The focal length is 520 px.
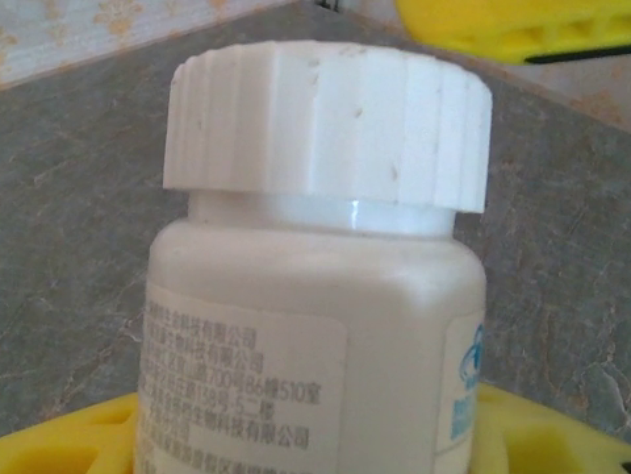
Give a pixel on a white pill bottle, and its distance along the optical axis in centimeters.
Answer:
[316,333], 5.2 centimeters

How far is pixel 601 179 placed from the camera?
468 millimetres

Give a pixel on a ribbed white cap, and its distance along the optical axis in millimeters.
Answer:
(325, 128), 52 millimeters

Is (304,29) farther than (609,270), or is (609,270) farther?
(304,29)

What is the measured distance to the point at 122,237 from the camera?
0.35 m

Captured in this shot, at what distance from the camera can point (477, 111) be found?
6.2cm

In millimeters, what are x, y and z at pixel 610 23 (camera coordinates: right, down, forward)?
(68, -49, 119)

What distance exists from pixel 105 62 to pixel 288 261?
1.877 ft

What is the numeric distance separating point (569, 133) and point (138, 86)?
1.431 feet

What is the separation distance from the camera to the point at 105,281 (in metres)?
0.33

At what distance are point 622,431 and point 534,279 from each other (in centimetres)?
10.9

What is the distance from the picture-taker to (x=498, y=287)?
0.36m

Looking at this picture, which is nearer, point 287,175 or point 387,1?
point 287,175

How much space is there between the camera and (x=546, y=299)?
0.36m

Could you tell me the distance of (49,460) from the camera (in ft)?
0.21

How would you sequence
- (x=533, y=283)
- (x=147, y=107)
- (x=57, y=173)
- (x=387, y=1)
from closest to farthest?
(x=533, y=283) → (x=57, y=173) → (x=147, y=107) → (x=387, y=1)

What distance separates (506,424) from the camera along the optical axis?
0.07m

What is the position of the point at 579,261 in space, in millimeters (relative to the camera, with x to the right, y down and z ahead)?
(192, 18, 388)

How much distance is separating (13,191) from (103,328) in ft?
0.51
